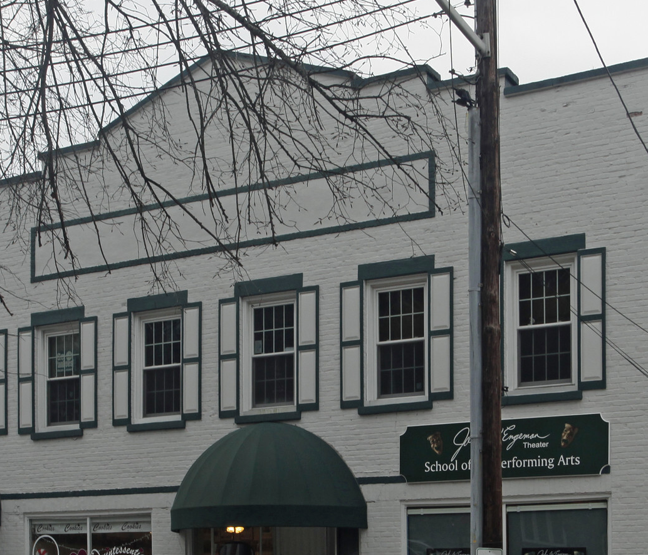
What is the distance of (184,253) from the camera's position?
61.7ft

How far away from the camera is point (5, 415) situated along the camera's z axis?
20.7m

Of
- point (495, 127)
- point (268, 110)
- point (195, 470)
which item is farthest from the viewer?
point (195, 470)

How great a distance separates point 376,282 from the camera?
1720 centimetres

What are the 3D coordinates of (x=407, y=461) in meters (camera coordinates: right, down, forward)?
(1.11, 2.45, 16.39)

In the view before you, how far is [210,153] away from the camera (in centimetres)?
1855

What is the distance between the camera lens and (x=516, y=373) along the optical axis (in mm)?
15907

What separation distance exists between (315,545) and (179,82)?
418 inches

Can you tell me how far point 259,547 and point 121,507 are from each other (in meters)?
2.35

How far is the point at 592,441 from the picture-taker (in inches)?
594

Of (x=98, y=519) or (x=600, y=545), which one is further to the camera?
(x=98, y=519)

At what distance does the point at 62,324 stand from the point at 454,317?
7159mm

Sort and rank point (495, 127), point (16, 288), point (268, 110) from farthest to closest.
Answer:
point (16, 288), point (495, 127), point (268, 110)

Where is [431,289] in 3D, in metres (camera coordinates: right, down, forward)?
(1.43, 0.17, 16.62)

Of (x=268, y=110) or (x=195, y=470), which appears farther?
(x=195, y=470)

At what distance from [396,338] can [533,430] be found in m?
2.49

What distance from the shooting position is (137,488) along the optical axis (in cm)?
1885

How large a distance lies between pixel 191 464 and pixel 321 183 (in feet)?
14.9

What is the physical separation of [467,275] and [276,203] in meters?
2.70

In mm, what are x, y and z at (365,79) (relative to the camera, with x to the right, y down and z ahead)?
(282, -1343, 8636)

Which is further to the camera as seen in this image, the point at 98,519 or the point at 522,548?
the point at 98,519

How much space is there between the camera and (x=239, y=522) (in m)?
16.0

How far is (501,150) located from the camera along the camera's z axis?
15.9 metres
